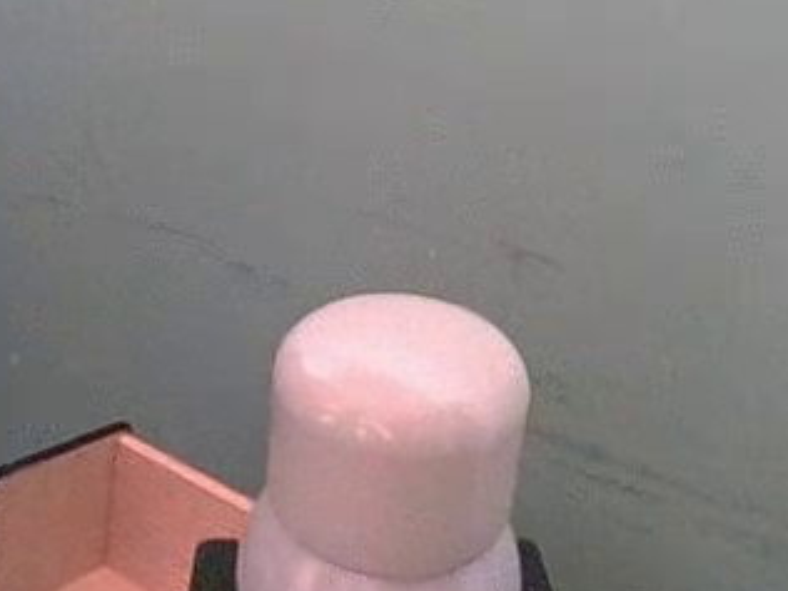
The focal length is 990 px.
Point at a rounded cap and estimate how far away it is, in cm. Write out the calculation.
Location: (402, 395)
Endpoints: (372, 574), (414, 298)
Apparent size = √((414 − 372)² + (574 − 298)²) = 279 px
Actual size ≈ 3.6 cm
Depth = focal length × actual size / apparent size = 990 × 3.6 / 279 = 12.8 cm
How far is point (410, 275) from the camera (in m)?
0.363
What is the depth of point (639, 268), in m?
0.310
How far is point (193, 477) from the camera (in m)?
0.329
